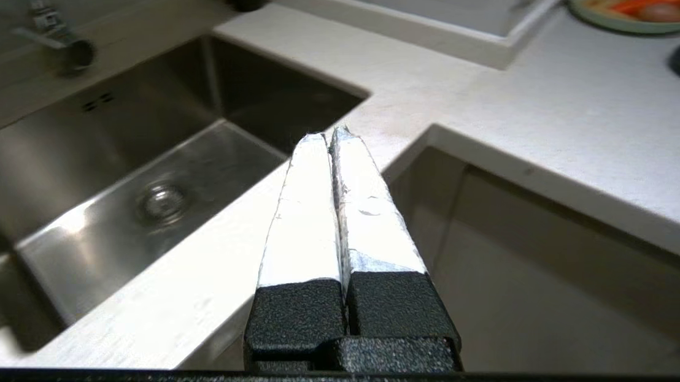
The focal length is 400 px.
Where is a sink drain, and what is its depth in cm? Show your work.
Location: (162, 200)
Edges: (139, 203), (185, 203)
Span in the image = 185 - 139 = 46 px
True span ~ 8.5 cm
Distance = focal length * true span / span in the image = 400 * 8.5 / 46 = 73.9 cm
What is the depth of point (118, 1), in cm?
73.0
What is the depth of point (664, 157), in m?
0.443
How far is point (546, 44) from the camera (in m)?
0.640
